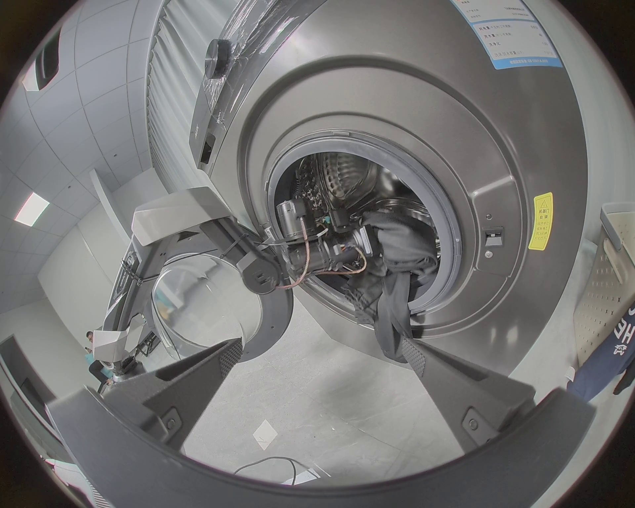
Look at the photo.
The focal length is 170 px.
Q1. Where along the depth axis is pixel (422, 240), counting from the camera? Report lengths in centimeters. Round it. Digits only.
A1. 24

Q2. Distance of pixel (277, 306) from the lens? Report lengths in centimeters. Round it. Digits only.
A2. 42

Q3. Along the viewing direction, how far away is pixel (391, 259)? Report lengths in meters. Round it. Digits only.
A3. 0.27

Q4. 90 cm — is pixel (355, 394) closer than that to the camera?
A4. yes

